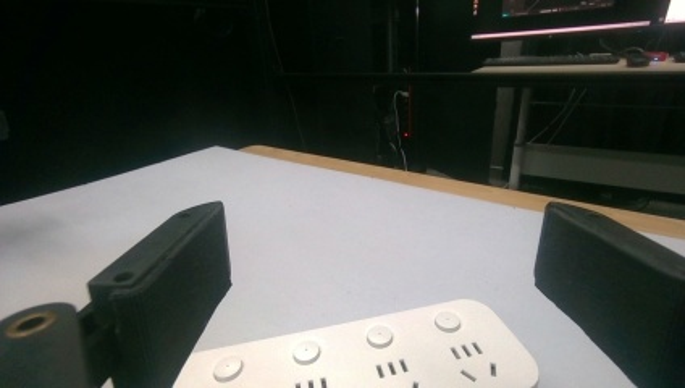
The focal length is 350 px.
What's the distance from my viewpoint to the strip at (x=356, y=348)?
It's 0.20m away.
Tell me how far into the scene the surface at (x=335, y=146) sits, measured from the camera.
Around 1.74m.
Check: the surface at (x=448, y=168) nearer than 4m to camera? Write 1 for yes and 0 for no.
1
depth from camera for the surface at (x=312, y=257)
Roughly 0.34m from the viewpoint.
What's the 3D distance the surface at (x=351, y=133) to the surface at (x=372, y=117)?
Somewhere around 0.13m.
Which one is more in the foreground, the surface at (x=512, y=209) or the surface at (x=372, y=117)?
The nearer one is the surface at (x=512, y=209).
